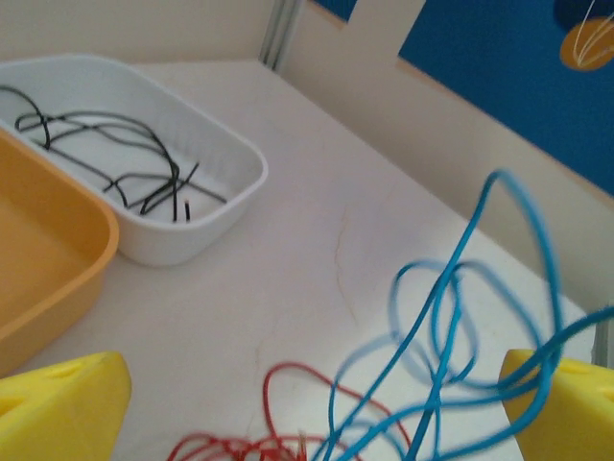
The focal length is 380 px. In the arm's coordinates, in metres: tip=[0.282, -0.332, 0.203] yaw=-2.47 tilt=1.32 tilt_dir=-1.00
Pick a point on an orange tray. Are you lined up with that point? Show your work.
Orange tray: pixel (59, 230)
Going straight down, the gripper lands: below the picture
Offset right in the picture ≈ -0.148 m
Offset up in the picture ≈ 0.171 m
Picture right, in the arm's axes = (cos(yaw), sin(yaw)) = (cos(-2.47), sin(-2.47)) = (-0.783, -0.622)
Picture up, in the arm's axes = (-sin(yaw), cos(yaw)) = (0.622, -0.783)
Move = offset right * picture right + offset up * picture up = -0.148 * (-0.783, -0.622) + 0.171 * (0.622, -0.783) = (0.222, -0.042) m
New position = tip + move = (0.282, -0.332) + (0.222, -0.042) = (0.504, -0.374) m
Distance to move = sqrt(0.222^2 + (-0.042)^2) = 0.226 m
Lined up (within 0.02 m)? 0.226 >= 0.02, so no
